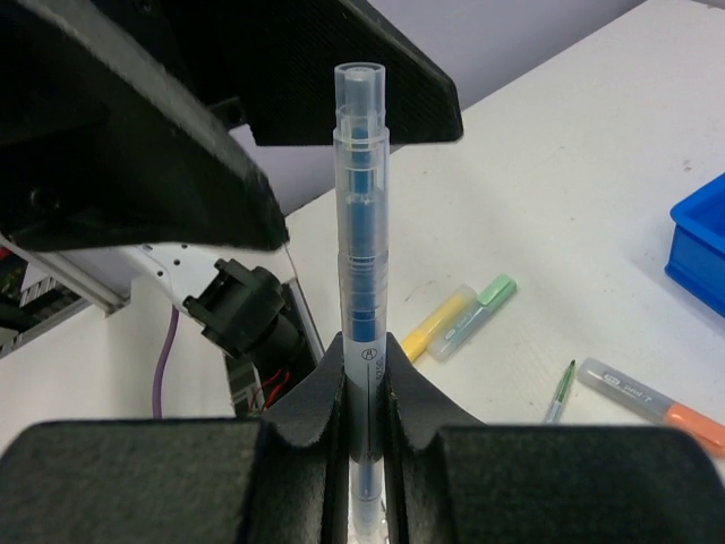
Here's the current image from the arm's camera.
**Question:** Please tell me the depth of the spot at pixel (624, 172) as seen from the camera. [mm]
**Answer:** about 513 millimetres

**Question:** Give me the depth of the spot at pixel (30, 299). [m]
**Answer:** about 0.940 metres

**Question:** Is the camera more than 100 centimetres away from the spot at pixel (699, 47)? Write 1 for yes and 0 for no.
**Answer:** 0

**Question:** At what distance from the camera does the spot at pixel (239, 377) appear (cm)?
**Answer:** about 54.2 centimetres

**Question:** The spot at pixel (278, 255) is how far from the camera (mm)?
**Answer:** about 652 millimetres

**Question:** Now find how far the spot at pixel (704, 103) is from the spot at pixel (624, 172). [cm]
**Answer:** about 13.8 centimetres

